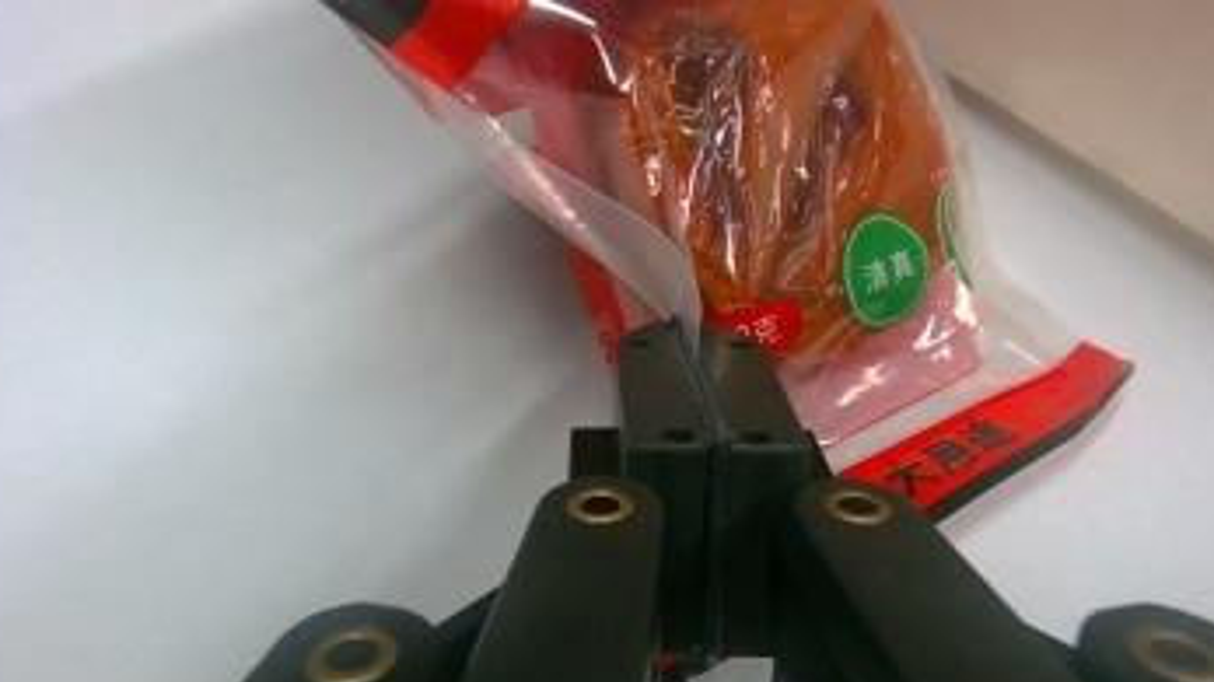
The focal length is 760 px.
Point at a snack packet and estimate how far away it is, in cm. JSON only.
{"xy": [711, 131], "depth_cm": 10.4}
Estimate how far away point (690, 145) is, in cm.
10.4
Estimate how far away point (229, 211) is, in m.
0.136
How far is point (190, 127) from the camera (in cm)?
14.4
